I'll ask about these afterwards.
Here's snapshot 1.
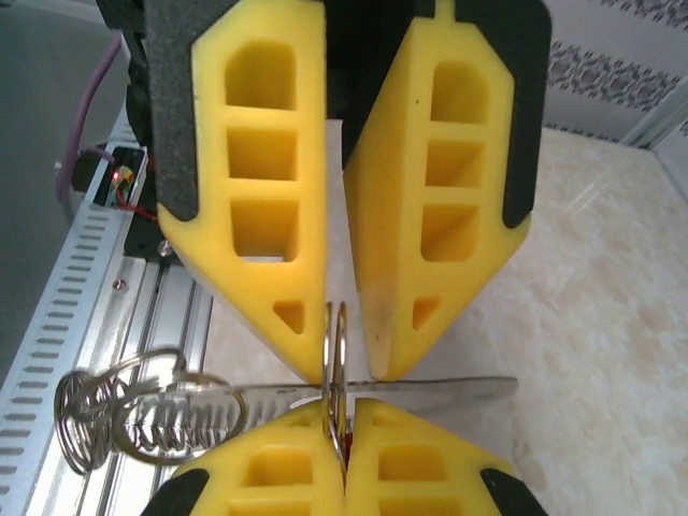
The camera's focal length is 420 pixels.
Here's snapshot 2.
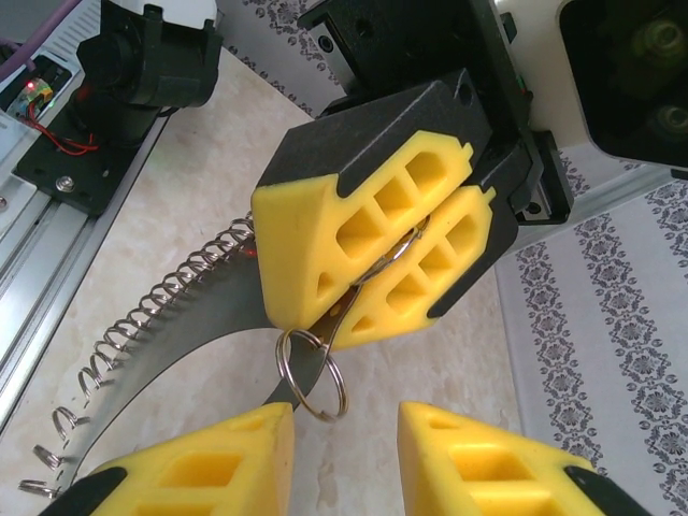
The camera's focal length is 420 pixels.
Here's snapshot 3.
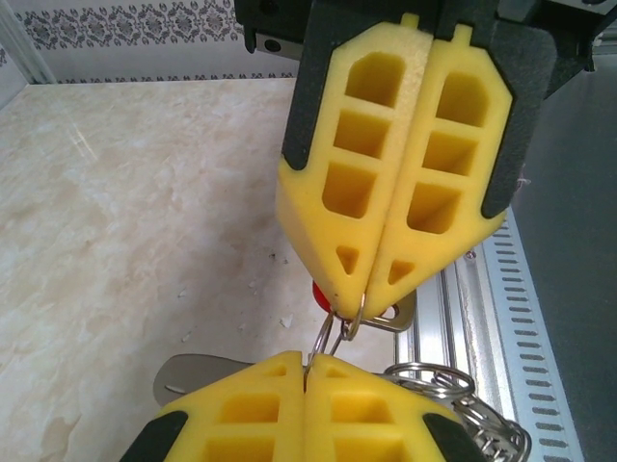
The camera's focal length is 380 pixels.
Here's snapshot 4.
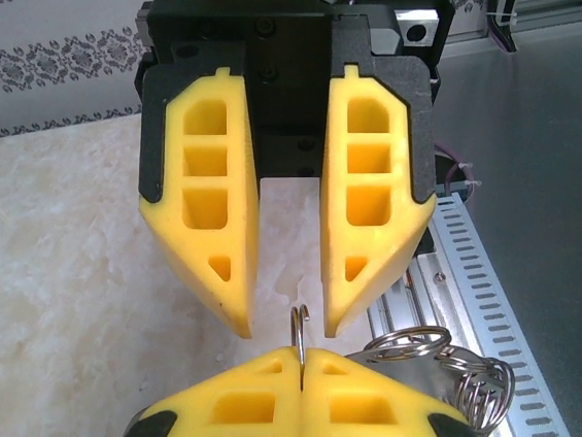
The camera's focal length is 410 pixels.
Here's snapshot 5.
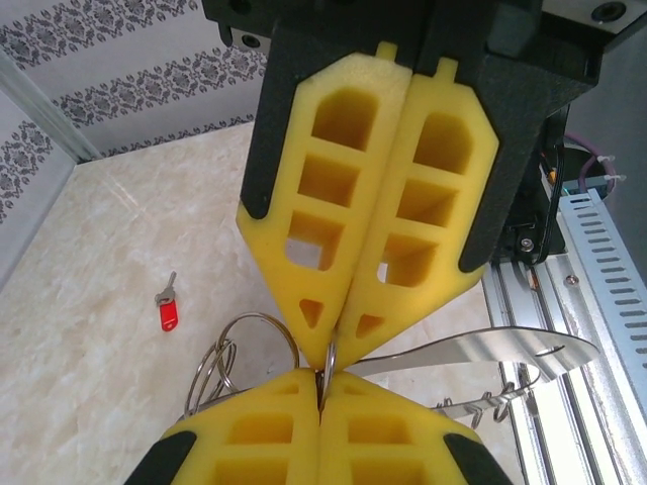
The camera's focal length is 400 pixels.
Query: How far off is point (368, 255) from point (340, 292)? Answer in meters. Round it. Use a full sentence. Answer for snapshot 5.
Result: The segment joining point (340, 292) and point (368, 255) has a length of 0.01 m.
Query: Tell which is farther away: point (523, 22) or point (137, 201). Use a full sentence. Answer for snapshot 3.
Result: Comparing point (523, 22) with point (137, 201), the object at greater depth is point (137, 201).
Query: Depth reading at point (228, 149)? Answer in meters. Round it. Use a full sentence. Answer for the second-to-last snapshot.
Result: The range from the camera to point (228, 149) is 0.10 m.
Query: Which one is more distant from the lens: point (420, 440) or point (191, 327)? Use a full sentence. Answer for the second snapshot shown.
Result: Of point (420, 440) and point (191, 327), the one with the larger depth is point (191, 327).
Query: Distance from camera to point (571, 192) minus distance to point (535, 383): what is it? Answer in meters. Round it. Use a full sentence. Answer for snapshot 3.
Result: The distance from the camera to point (571, 192) exceeds that to point (535, 383) by 0.12 m.
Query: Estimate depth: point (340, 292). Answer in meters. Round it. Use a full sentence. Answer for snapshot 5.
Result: The camera sees point (340, 292) at a depth of 0.08 m.
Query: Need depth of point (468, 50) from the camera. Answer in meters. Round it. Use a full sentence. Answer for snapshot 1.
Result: Point (468, 50) has a depth from the camera of 0.07 m.
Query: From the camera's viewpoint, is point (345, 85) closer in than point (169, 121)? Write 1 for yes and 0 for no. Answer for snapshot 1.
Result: 0
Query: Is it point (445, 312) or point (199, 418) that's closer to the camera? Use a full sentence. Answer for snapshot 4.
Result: Of point (445, 312) and point (199, 418), the one in front from the camera's view is point (199, 418).
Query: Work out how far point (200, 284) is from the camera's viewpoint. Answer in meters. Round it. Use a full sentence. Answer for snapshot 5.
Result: The camera is separated from point (200, 284) by 0.50 m.
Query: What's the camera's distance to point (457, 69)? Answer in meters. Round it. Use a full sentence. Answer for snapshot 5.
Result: Point (457, 69) appears at a camera distance of 0.07 m.
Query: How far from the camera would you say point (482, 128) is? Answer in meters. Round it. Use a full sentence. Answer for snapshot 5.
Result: In camera coordinates, point (482, 128) has a depth of 0.07 m.
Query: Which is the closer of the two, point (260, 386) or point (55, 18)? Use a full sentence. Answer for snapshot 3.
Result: From the camera's viewpoint, the closer of point (260, 386) and point (55, 18) is point (260, 386).
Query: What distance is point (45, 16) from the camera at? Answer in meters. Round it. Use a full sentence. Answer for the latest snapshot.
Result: Point (45, 16) appears at a camera distance of 0.64 m.
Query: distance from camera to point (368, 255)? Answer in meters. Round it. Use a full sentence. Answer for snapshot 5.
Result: The distance between the lens and point (368, 255) is 0.08 m.
